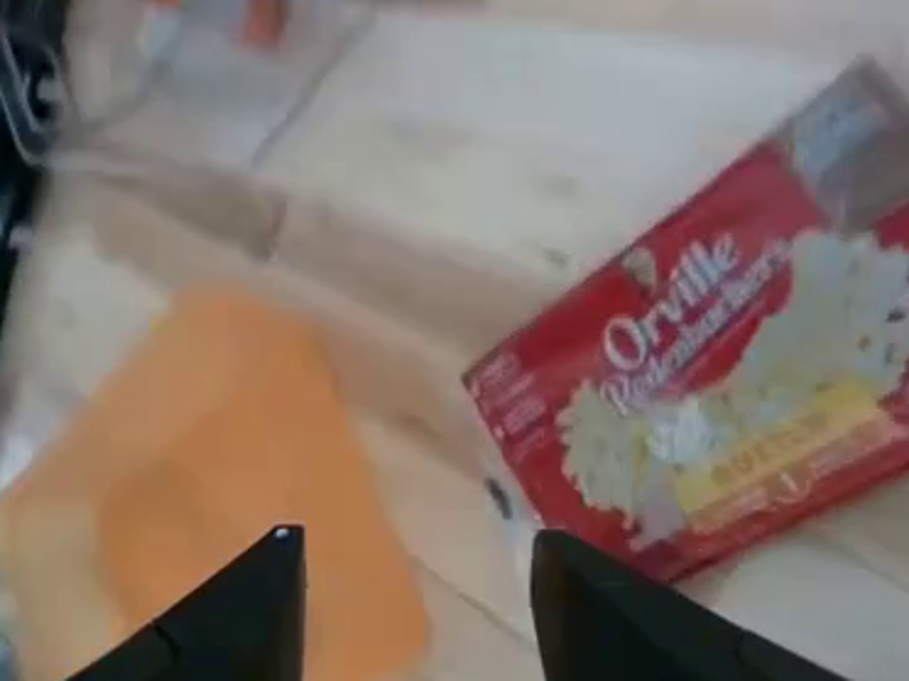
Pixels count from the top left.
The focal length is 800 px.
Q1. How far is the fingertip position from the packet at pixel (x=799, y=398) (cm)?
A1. 17.8 cm

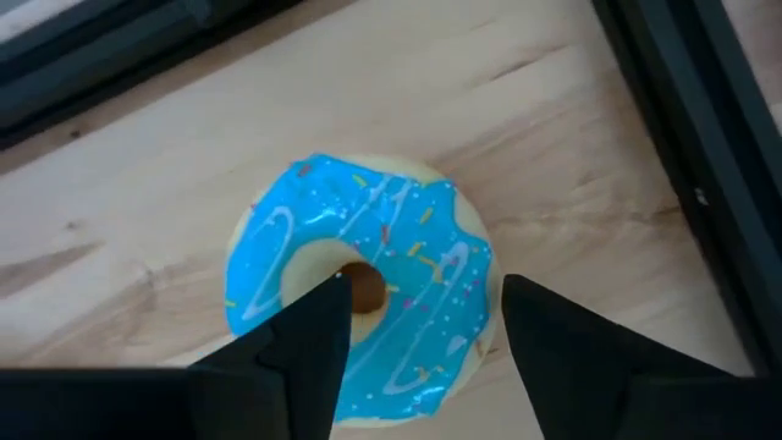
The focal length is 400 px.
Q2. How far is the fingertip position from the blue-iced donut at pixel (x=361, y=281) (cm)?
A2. 2.2 cm

